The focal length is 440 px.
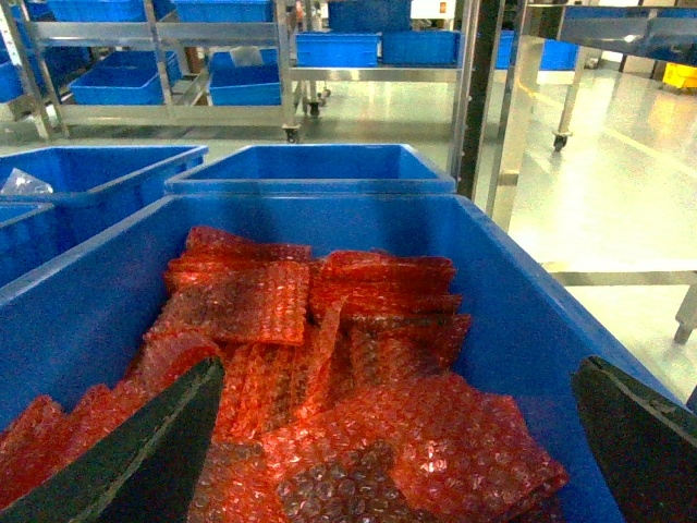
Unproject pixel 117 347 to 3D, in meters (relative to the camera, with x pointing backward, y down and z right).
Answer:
(-0.351, 0.062, -0.191)

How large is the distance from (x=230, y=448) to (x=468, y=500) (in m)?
0.133

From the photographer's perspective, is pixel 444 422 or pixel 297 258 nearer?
pixel 444 422

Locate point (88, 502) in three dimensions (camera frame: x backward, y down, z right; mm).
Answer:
(-60, 32, -36)

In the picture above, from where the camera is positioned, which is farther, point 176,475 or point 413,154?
point 413,154

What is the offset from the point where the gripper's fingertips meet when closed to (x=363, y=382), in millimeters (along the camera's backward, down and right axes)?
(-236, 64, -3)

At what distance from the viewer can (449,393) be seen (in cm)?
27.1

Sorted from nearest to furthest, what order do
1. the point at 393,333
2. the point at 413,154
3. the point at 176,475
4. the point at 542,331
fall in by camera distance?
the point at 176,475 → the point at 542,331 → the point at 393,333 → the point at 413,154

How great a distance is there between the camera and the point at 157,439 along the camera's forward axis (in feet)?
0.236

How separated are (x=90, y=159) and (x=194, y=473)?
1.028 m

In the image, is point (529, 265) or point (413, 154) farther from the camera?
point (413, 154)

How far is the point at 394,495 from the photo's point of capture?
0.709ft

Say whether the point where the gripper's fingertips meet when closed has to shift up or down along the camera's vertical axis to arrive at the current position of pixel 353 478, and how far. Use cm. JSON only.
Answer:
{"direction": "down", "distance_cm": 8.6}

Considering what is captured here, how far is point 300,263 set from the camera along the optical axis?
1.530ft

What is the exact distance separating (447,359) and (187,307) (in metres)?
0.245

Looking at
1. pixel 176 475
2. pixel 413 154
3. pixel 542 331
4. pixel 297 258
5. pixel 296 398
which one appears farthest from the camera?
pixel 413 154

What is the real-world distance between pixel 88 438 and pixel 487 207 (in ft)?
2.372

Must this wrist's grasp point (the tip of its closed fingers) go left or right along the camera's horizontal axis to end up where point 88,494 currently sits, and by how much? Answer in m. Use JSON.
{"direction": "left", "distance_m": 0.046}

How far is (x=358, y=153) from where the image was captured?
927mm

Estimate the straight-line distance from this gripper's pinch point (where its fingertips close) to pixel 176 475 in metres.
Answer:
0.049

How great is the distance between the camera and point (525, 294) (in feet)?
0.964

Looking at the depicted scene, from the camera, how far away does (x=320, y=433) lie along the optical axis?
0.257 metres

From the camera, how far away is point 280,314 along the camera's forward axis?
37.7 centimetres

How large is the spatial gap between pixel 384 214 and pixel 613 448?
439 mm

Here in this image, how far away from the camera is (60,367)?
0.288 meters

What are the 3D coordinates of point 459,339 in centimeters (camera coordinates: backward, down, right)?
(-41.5, 6.5, 9.8)

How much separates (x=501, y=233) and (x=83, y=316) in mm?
336
